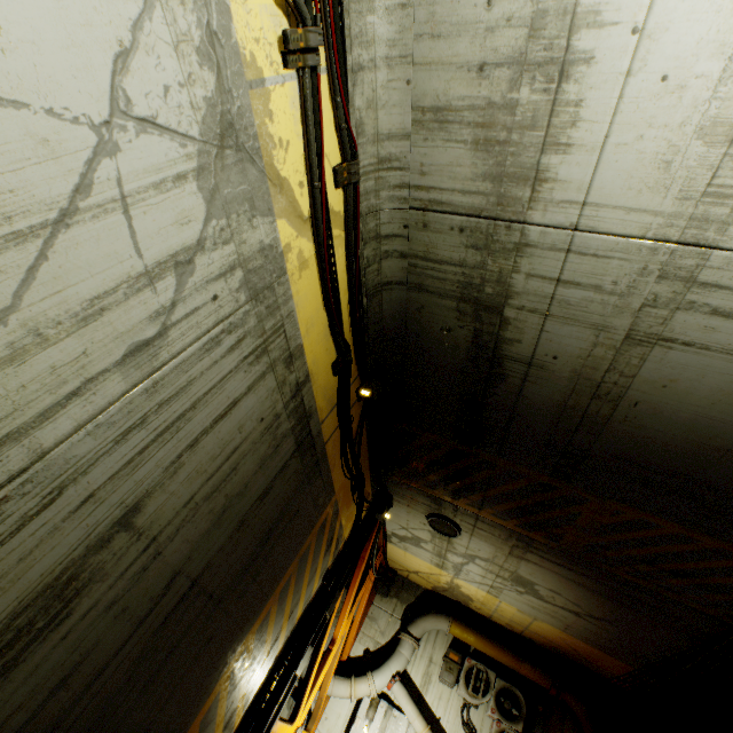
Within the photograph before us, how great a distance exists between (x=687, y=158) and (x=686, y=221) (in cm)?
51

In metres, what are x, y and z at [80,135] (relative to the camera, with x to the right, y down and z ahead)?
(-1.30, -1.05, 1.67)

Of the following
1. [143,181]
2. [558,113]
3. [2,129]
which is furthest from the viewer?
[558,113]

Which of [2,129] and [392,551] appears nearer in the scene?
[2,129]

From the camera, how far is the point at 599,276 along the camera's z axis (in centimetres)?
373

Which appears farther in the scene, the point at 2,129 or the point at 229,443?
the point at 229,443

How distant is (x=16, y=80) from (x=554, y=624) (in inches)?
490

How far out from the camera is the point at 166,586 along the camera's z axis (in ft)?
9.91

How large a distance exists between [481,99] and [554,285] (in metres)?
1.96

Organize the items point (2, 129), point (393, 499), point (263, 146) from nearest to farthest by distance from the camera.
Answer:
1. point (2, 129)
2. point (263, 146)
3. point (393, 499)

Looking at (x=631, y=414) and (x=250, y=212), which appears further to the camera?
(x=631, y=414)

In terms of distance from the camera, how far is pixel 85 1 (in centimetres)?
155

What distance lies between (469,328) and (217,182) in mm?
3479

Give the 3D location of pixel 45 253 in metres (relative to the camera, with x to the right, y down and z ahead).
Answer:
(-1.47, -0.52, 1.68)

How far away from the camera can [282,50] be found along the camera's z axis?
2525mm

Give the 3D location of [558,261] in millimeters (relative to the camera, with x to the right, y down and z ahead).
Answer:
(2002, -1093, 3824)

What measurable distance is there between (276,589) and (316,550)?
102cm

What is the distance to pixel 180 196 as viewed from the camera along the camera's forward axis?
2172mm

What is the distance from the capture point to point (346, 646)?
10.7 meters

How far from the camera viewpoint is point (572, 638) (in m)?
9.20

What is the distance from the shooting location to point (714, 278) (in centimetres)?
329

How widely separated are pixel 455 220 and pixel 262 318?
94.9 inches

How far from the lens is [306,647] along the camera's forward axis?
6.80 metres
